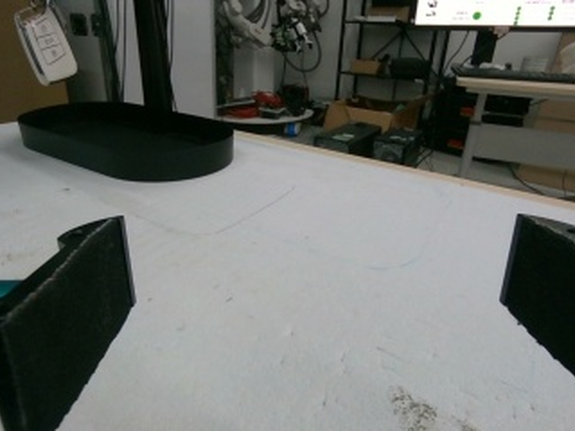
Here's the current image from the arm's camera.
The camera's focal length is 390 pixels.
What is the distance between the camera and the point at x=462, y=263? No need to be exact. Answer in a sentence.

The camera is separated from the point at x=462, y=263 by 27 centimetres.

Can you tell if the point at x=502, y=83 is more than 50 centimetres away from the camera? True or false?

true

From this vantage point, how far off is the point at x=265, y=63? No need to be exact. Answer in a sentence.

The camera's distance to the point at x=265, y=63 comes out to 306 centimetres.

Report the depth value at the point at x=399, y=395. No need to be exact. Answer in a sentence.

The camera's distance to the point at x=399, y=395 comes out to 17 centimetres.

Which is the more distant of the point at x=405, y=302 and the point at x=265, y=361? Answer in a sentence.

Comparing the point at x=405, y=302 with the point at x=265, y=361, the object at greater depth is the point at x=405, y=302.

